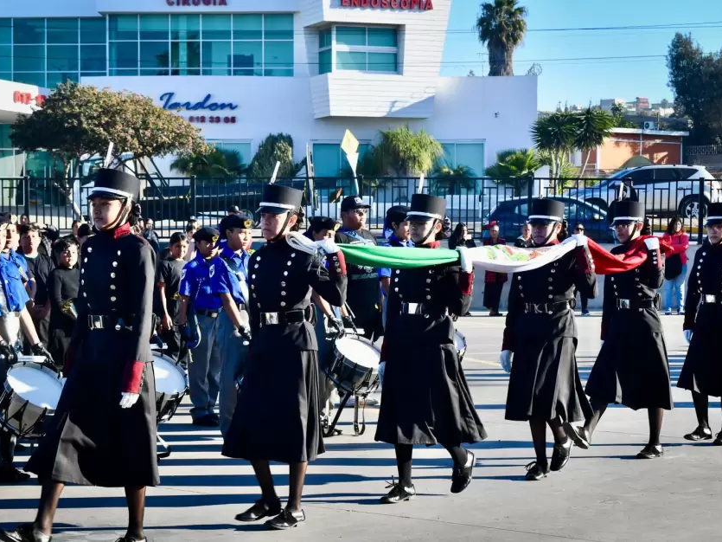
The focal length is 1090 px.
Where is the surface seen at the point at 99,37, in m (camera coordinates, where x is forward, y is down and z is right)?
(45.56, -9.76, -10.94)

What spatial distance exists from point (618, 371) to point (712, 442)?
1178 mm

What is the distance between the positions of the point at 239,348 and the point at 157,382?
104 centimetres

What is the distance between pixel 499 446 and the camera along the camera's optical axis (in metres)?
9.07

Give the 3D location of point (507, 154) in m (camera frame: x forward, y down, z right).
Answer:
(44.63, -4.75, 5.97)

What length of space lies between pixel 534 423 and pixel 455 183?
539 inches

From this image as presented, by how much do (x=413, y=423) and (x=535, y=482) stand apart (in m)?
1.19

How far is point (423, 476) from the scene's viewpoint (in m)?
8.01

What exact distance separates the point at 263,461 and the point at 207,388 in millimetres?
3936

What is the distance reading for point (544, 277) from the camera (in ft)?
26.1

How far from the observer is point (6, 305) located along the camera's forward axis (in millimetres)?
8002

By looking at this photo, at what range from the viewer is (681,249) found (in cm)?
1969

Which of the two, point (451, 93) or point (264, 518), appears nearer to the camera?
point (264, 518)

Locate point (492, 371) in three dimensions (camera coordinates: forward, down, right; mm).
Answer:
(13379, 1234, 1610)

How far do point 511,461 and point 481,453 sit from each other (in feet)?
1.08

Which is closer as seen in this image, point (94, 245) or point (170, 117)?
point (94, 245)

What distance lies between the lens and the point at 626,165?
182ft

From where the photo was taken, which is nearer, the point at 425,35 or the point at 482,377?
the point at 482,377

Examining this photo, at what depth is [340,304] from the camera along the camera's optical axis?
6901 millimetres

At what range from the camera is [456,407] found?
23.9ft

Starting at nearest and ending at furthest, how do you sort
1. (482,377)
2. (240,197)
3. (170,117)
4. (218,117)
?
1. (482,377)
2. (240,197)
3. (170,117)
4. (218,117)

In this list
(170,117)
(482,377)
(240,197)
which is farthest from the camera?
(170,117)

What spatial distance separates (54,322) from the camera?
32.8ft
